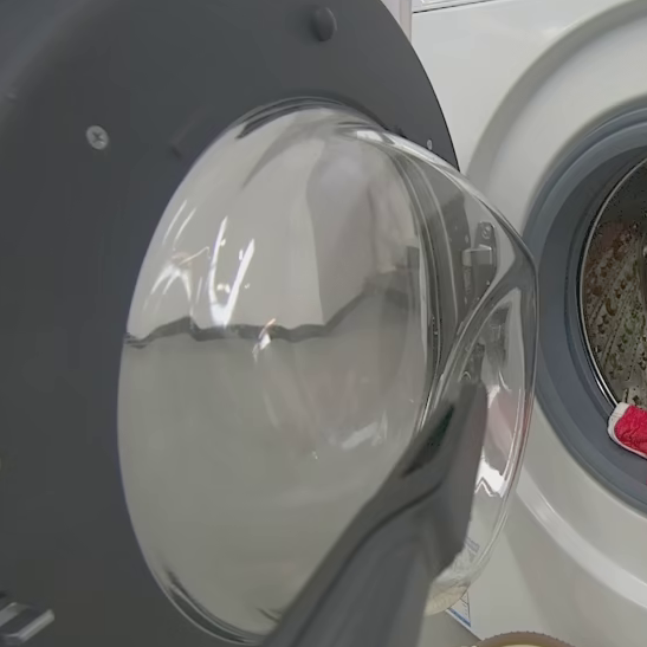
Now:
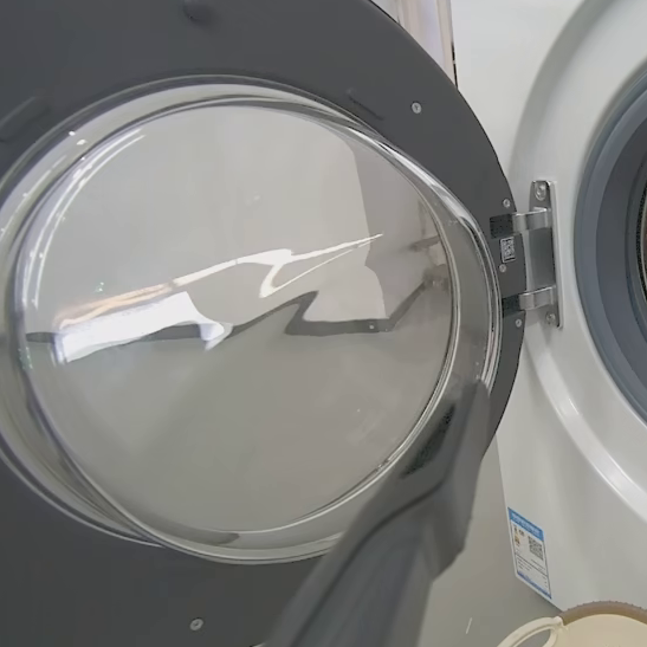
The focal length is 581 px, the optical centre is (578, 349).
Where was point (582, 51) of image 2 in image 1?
[535, 102]
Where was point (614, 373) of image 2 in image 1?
[546, 408]
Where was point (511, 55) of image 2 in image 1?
[467, 96]
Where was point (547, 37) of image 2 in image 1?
[502, 85]
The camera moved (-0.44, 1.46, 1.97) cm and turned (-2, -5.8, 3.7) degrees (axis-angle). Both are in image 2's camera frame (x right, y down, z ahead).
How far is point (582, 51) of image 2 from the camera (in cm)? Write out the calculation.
Match in image 1: (535, 102)
Lens distortion: small
With the camera's turn undone = (535, 102) rotated by (2, 5.8, -3.7) degrees = (577, 80)
Disparity in y = 80 - 51 = 29 px
Pixels from centre = 80 - 349 = -269 px
Depth = (focal length · move down - pixels from centre · move ahead) / disparity = (581 · 1.46 - (-269) · 1.97) / 29 = (848.26 - (-529.93)) / 29 = 1378.19 / 29 = 47.5 cm
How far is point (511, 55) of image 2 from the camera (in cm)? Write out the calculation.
Match in image 1: (467, 96)
Lens distortion: small
With the camera's turn undone = (467, 96) rotated by (2, 5.8, -3.7) degrees = (509, 82)
Disparity in y = 82 - 55 = 27 px
Pixels from centre = 82 - 349 = -267 px
Depth = (focal length · move down - pixels from centre · move ahead) / disparity = (581 · 1.46 - (-267) · 1.97) / 27 = (848.26 - (-525.99)) / 27 = 1374.25 / 27 = 50.9 cm
